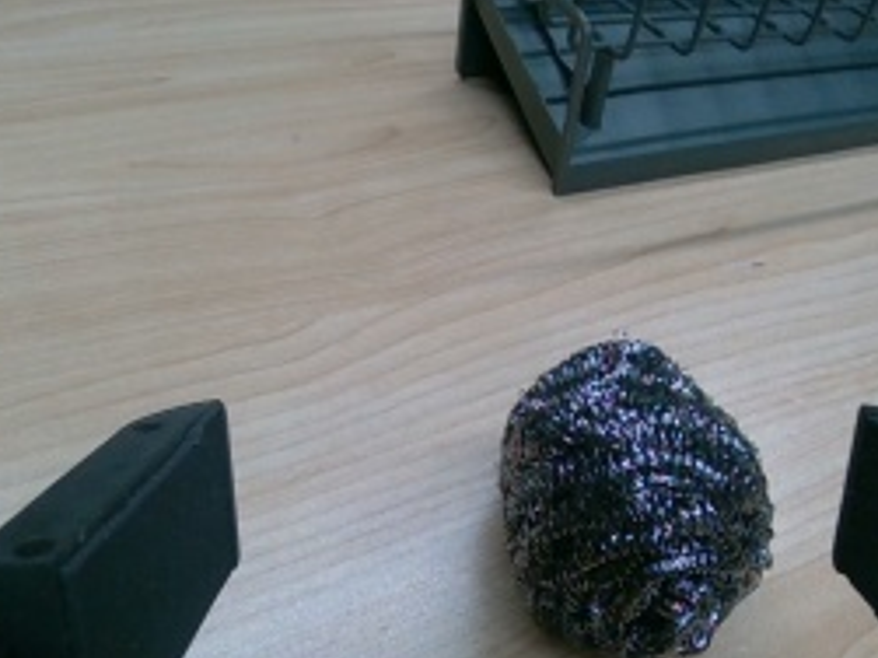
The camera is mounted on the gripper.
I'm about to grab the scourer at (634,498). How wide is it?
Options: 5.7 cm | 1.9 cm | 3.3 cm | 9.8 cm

5.7 cm

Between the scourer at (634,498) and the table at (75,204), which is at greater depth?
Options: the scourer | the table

the table

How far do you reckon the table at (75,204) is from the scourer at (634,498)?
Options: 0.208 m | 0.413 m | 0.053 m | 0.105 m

0.208 m

